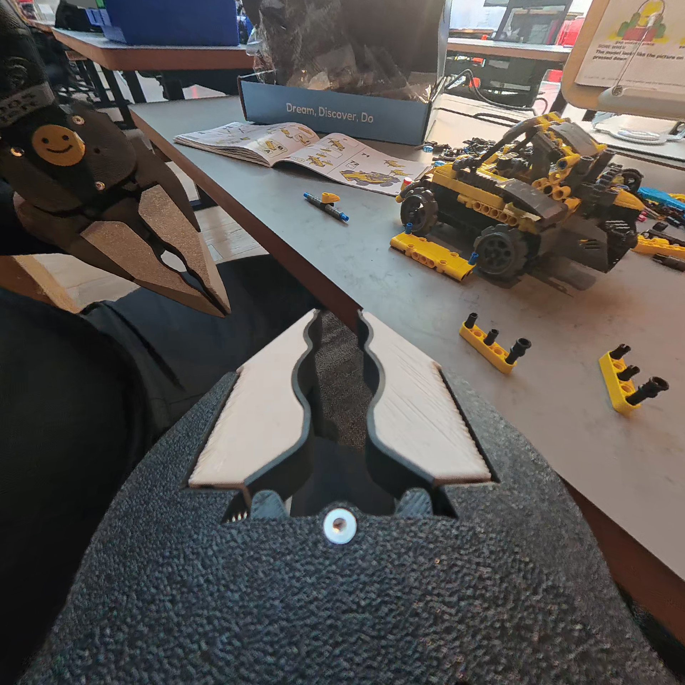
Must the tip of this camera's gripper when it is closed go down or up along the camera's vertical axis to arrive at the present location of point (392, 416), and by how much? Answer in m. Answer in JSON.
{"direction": "down", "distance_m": 0.034}

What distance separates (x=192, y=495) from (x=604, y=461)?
0.569ft

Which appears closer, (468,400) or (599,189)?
(468,400)

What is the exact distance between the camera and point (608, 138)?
518 mm

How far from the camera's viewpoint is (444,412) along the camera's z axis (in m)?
0.080

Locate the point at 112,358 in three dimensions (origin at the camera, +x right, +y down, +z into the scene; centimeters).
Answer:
(-18.0, 1.3, 22.5)

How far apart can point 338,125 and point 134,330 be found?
442mm

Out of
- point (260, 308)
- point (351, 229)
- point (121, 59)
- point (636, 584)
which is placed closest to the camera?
point (636, 584)

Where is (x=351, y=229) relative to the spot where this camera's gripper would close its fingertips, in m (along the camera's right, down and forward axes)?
(0.009, -0.095, 0.124)

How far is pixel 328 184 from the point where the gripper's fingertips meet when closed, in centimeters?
26.2

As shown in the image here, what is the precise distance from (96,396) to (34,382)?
3.3cm

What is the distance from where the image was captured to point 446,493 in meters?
0.061

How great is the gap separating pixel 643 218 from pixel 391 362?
389 mm

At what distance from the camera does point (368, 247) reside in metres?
0.255

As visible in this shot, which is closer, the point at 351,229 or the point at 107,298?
the point at 351,229

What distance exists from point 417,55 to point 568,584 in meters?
0.641

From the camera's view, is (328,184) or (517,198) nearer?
(517,198)

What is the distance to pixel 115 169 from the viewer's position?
193mm

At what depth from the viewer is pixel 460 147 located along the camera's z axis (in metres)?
0.467

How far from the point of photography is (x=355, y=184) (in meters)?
0.345

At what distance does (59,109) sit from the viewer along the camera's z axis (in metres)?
0.182

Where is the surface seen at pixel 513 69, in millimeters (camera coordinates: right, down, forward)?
(921, -1466, 1544)

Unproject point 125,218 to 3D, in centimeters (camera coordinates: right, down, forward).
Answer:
(-15.7, -9.0, 20.7)

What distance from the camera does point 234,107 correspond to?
0.601 meters

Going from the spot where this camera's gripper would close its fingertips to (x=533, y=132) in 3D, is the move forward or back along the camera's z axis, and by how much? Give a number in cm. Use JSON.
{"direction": "forward", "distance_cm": 4.4}

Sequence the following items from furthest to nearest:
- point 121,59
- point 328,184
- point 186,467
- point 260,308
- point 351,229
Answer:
point 121,59, point 260,308, point 328,184, point 351,229, point 186,467

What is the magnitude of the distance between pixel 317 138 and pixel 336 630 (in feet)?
1.771
